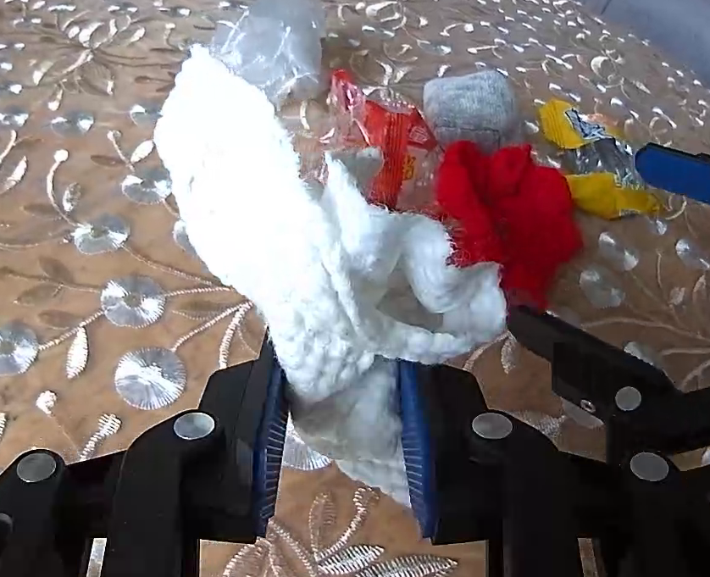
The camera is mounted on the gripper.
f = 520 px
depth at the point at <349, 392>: 10.1 cm
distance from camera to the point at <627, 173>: 24.6 cm
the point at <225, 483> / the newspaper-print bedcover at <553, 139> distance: newspaper-print bedcover not visible
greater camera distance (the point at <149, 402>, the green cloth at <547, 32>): no green cloth in this image
